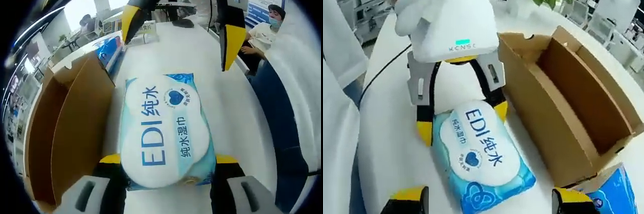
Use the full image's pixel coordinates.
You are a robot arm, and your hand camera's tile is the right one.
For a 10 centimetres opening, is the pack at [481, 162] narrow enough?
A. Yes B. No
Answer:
A.
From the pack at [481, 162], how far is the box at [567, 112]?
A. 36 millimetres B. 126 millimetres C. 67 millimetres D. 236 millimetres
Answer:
D.
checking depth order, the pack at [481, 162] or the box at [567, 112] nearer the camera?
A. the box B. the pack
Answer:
B.
